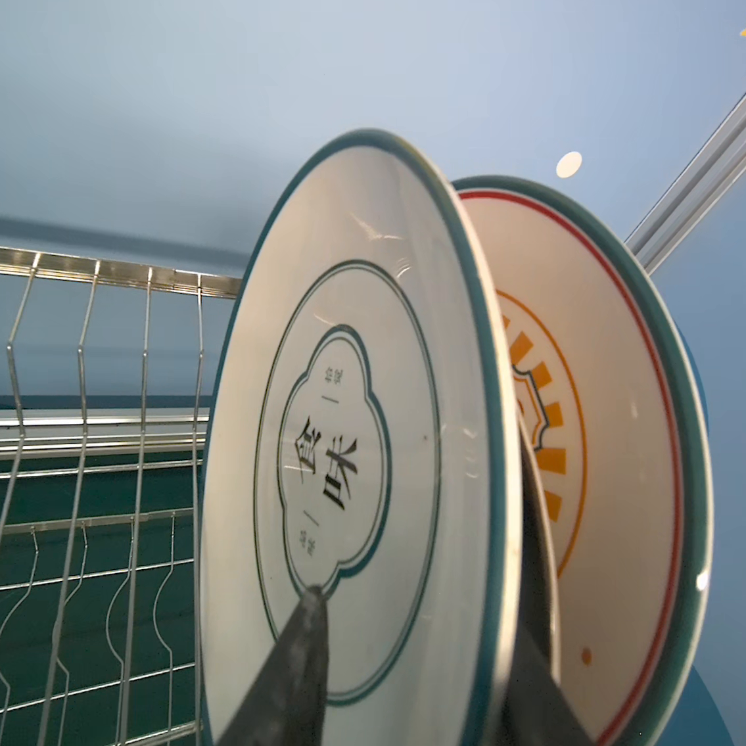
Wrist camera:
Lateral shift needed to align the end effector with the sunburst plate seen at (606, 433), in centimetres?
Probably 6.3 cm right.
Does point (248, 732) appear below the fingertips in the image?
Yes.
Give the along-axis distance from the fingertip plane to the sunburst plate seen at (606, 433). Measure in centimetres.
Looks like 4.3 cm.
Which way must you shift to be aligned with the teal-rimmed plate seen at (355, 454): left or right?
Pretty sure it's left.
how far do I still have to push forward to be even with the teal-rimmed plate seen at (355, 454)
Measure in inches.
2.4 in from the fingertips.
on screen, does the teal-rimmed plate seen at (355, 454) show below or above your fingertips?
The teal-rimmed plate seen at (355, 454) appears above the fingertips in the image.
